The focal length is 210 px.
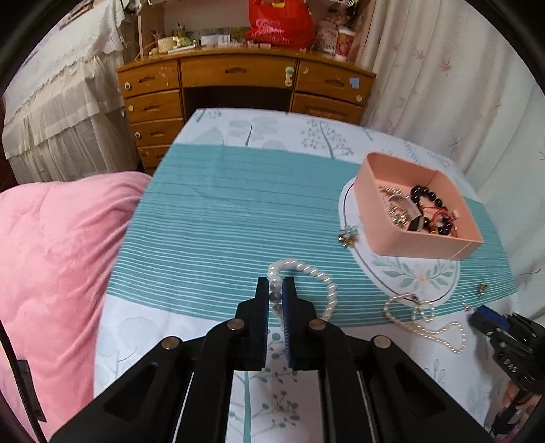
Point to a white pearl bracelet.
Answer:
(320, 276)

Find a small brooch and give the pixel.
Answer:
(481, 288)

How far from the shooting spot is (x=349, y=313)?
6.47 inches

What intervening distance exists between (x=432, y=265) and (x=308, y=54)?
0.891 meters

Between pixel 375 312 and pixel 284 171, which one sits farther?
pixel 284 171

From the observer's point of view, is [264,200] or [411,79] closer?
[264,200]

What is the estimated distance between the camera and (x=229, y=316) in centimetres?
15.6

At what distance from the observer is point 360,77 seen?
2.133 feet

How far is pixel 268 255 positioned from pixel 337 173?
15.6 cm

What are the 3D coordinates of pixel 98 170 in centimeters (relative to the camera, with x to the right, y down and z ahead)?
(-99.9, -35.5, 87.4)

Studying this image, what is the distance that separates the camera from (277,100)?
78.8 cm

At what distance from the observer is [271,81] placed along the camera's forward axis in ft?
2.313

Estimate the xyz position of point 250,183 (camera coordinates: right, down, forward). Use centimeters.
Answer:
(-2.3, -5.6, 24.0)

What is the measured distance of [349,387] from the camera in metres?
0.042

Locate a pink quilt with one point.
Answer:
(51, 258)

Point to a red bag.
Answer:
[279,20]

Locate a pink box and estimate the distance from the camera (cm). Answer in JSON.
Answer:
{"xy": [388, 234], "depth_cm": 17.6}

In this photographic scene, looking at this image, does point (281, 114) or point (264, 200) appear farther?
point (281, 114)

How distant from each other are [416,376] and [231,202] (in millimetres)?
214

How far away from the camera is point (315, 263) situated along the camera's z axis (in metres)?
0.189

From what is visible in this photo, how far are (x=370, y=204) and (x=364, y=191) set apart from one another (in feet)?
0.079

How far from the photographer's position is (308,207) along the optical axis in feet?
0.744

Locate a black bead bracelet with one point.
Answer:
(425,197)
